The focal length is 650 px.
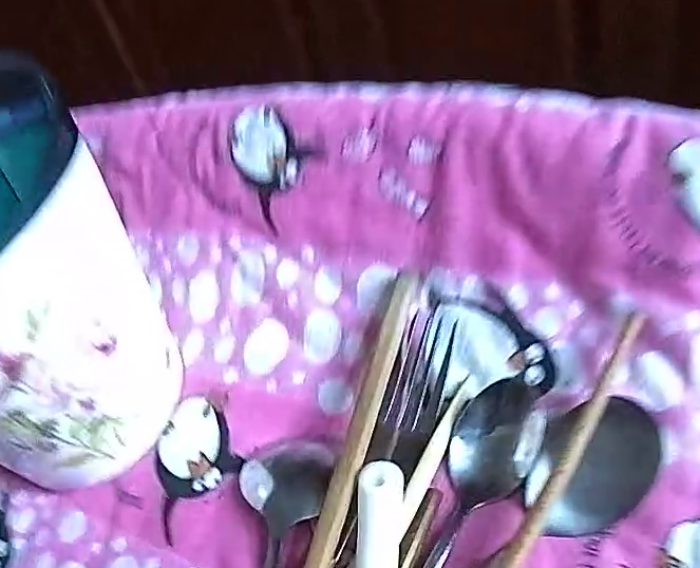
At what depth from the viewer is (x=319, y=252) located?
0.910 feet

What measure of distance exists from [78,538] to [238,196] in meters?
0.16

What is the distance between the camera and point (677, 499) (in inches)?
7.06

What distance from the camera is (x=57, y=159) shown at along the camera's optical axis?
0.19 m

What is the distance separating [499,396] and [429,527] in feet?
0.18

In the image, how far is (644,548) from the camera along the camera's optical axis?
0.17 metres

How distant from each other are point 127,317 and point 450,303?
12.0 centimetres

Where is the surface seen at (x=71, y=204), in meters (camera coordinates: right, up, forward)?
(-0.086, 0.028, 0.191)

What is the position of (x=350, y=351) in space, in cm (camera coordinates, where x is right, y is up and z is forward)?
(0.0, -2.6, 25.2)

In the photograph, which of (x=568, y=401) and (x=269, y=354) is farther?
(x=269, y=354)

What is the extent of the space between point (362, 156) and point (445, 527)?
0.505 ft

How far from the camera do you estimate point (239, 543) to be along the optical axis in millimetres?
207

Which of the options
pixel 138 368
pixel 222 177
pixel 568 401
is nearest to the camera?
pixel 568 401

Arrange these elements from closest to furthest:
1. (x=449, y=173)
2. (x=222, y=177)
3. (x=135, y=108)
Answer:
(x=449, y=173)
(x=222, y=177)
(x=135, y=108)

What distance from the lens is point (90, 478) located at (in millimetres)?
238

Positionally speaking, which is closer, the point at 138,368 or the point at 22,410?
the point at 22,410

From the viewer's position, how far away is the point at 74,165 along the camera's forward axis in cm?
19.4

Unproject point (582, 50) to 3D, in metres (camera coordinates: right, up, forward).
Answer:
(0.306, 0.333, 0.813)

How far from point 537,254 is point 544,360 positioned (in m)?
0.04

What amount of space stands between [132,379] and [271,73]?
88.2 centimetres

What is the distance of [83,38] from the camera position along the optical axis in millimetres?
1063

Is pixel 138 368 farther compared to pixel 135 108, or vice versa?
pixel 135 108

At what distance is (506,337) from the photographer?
0.23m
